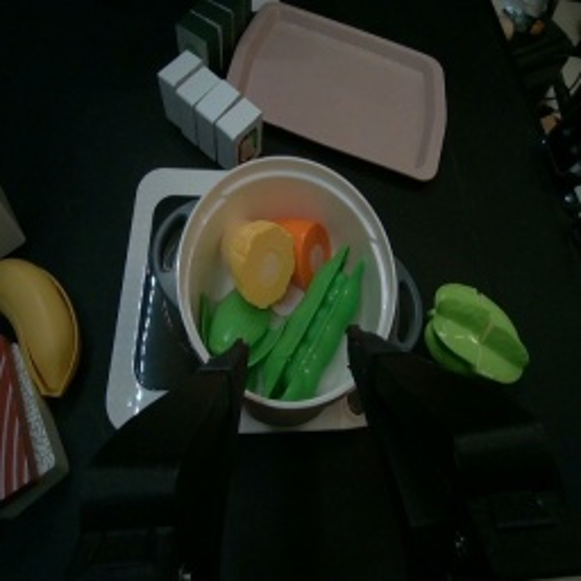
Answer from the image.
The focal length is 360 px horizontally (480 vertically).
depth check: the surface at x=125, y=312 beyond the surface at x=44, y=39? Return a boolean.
false

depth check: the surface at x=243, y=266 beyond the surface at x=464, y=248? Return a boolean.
false

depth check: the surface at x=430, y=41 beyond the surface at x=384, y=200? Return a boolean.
true

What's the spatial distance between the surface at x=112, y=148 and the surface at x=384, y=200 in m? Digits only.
0.267

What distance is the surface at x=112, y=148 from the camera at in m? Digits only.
0.340

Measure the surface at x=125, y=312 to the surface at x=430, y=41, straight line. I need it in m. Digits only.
0.435

